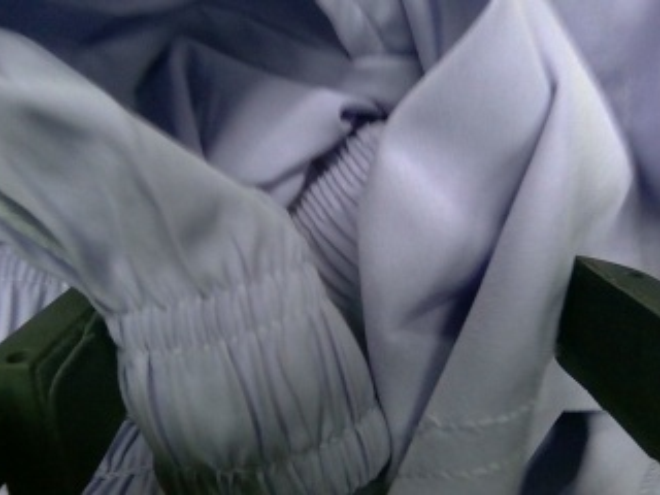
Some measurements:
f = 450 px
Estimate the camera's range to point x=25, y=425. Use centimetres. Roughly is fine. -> 6 cm.
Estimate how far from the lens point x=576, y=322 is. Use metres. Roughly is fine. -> Depth: 0.09 m.
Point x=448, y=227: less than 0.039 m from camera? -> No.
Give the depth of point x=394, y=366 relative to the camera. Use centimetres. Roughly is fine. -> 9 cm.
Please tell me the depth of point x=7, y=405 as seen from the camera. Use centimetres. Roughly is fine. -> 6 cm or so.
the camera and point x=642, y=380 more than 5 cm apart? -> Yes.
